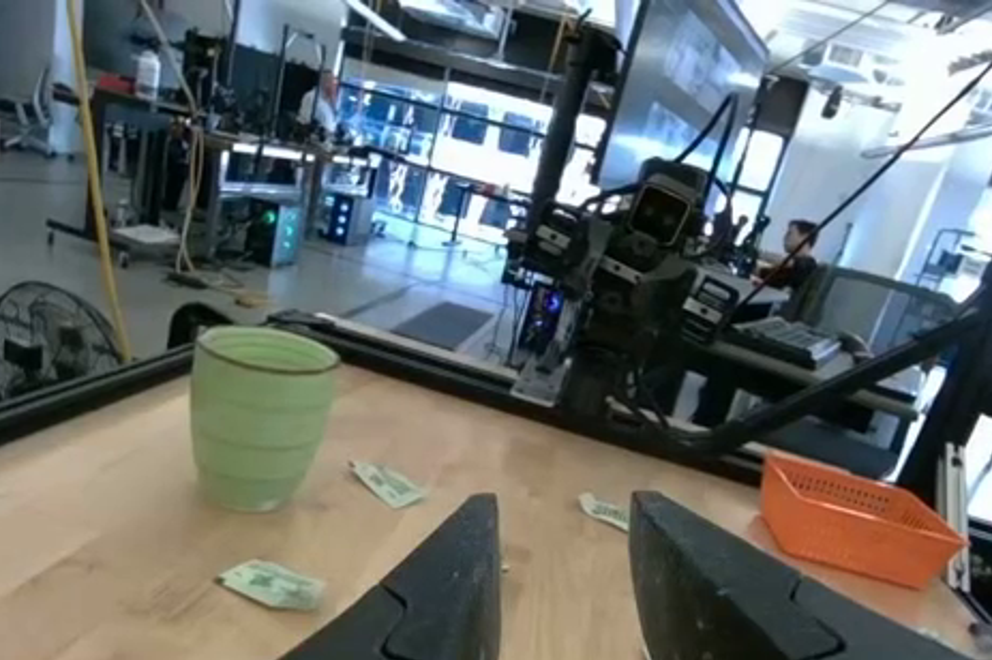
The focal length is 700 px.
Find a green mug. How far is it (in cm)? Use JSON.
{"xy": [264, 373], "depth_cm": 40.3}
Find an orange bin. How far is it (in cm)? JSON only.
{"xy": [855, 523], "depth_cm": 57.7}
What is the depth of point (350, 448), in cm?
57.9
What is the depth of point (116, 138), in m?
4.520
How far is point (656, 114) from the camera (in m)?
1.254
